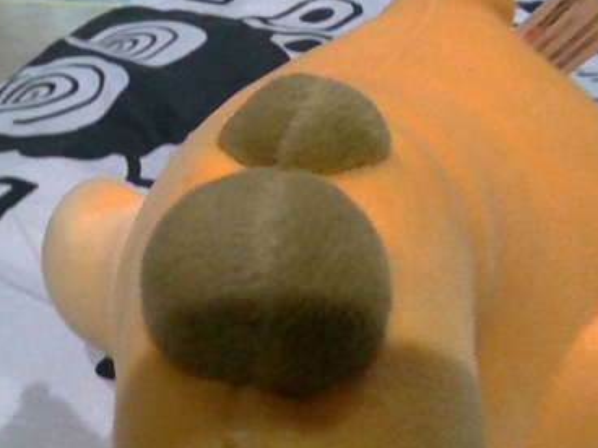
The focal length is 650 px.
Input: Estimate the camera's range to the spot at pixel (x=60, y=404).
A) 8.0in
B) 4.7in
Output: A)
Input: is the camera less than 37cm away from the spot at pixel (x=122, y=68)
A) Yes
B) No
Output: B)
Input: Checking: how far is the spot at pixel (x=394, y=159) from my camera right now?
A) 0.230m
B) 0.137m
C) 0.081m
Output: C)
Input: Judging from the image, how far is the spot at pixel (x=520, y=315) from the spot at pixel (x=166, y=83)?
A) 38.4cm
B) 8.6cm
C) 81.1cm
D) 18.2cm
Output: A)
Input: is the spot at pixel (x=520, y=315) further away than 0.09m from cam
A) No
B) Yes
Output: B)
